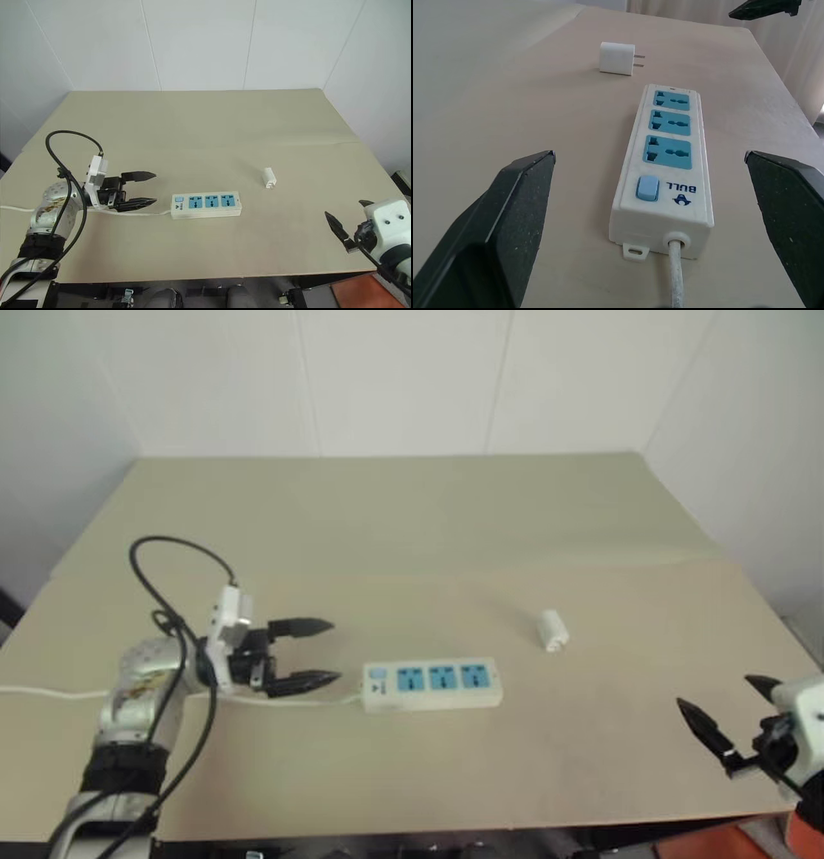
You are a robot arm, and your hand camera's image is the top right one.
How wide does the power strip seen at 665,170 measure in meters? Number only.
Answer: 0.056
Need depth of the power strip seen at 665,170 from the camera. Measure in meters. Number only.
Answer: 0.188
